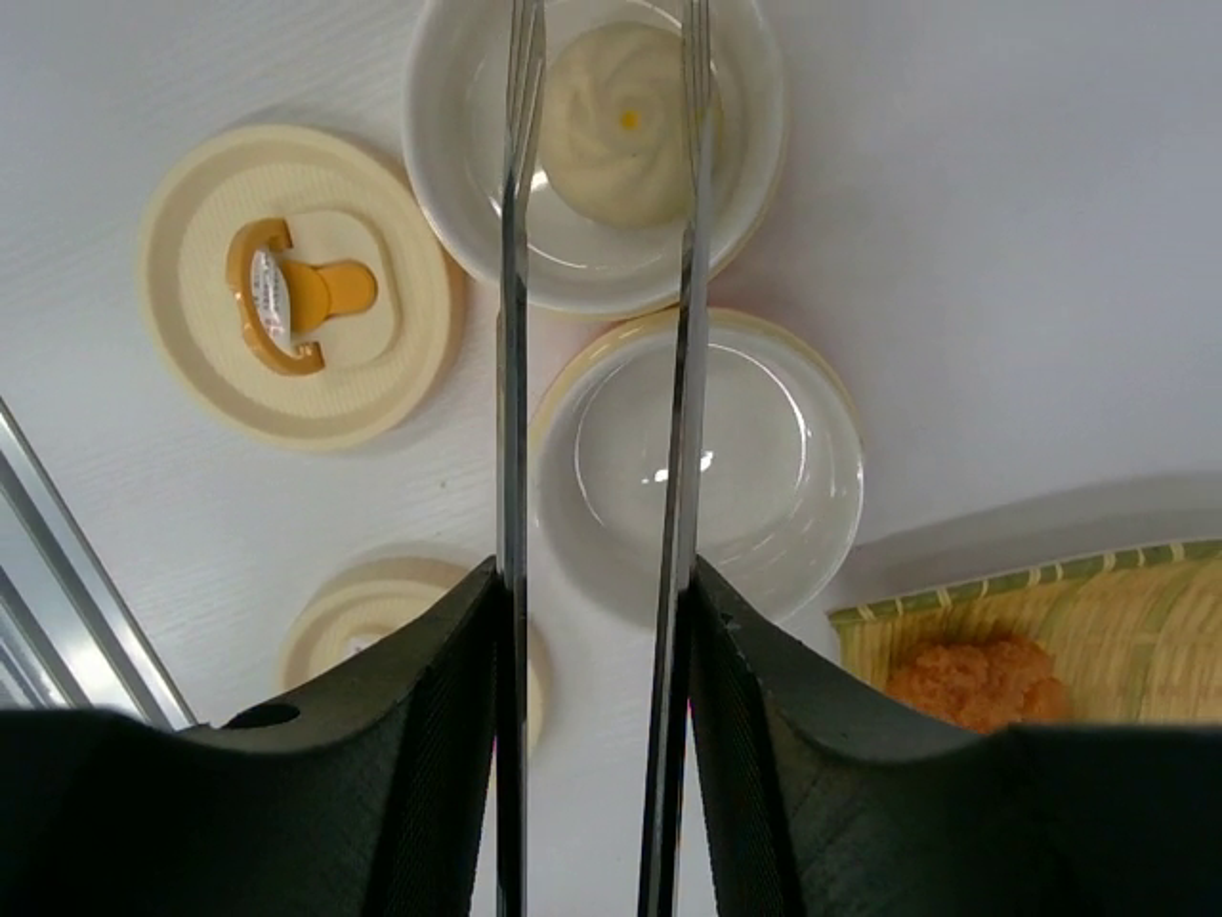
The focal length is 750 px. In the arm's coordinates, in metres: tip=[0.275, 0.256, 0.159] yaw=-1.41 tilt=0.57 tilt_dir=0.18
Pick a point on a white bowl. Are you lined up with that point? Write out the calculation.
White bowl: at (596, 272)
Where the gripper would land: (599, 415)
Error right in the image ≈ -0.001 m
Error up in the image ≈ 0.051 m
Image right, in the arm's axes = (cos(yaw), sin(yaw)) = (cos(-1.41), sin(-1.41)) = (0.160, -0.987)
Image up, in the arm's axes = (-sin(yaw), cos(yaw)) = (0.987, 0.160)
Move = error right · image right + error up · image up = -0.001 · (0.160, -0.987) + 0.051 · (0.987, 0.160) = (0.050, 0.009) m
Target = tip + move = (0.275, 0.256) + (0.050, 0.009) = (0.325, 0.265) m
Length of the move = √(0.050² + 0.009²) = 0.051 m
Lined up (within 0.02 m)? 0.051 ≥ 0.02, so no
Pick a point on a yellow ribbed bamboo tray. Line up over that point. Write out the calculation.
Yellow ribbed bamboo tray: at (1127, 621)
Where the gripper would land: (599, 415)
Error right in the image ≈ 0.216 m
Error up in the image ≈ -0.084 m
Image right, in the arm's axes = (cos(yaw), sin(yaw)) = (cos(-1.41), sin(-1.41)) = (0.160, -0.987)
Image up, in the arm's axes = (-sin(yaw), cos(yaw)) = (0.987, 0.160)
Move = error right · image right + error up · image up = 0.216 · (0.160, -0.987) + (-0.084) · (0.987, 0.160) = (-0.048, -0.227) m
Target = tip + move = (0.275, 0.256) + (-0.048, -0.227) = (0.227, 0.029) m
Length of the move = √((-0.048)² + (-0.227)²) = 0.232 m
Lined up to begin with (within 0.02 m)? 0.232 ≥ 0.02, so no
